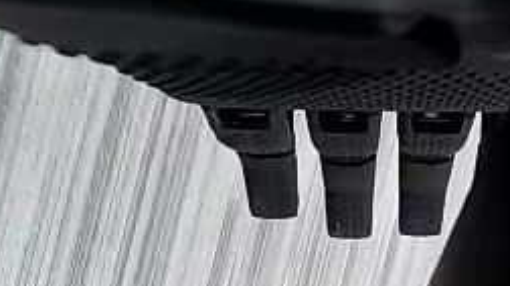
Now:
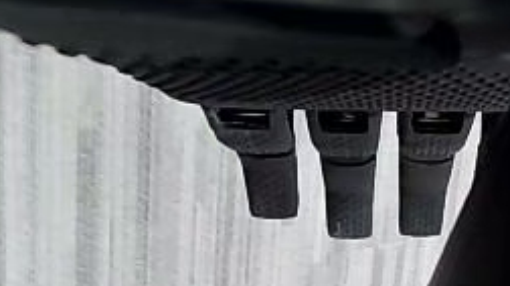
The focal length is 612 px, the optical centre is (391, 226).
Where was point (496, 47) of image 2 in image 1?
on the gripper
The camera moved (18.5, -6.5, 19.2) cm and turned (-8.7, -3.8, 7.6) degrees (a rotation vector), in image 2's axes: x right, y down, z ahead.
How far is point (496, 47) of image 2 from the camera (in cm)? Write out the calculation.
Match in image 1: it moves with the camera, so can't triangulate
Depth ≈ 7.0 cm
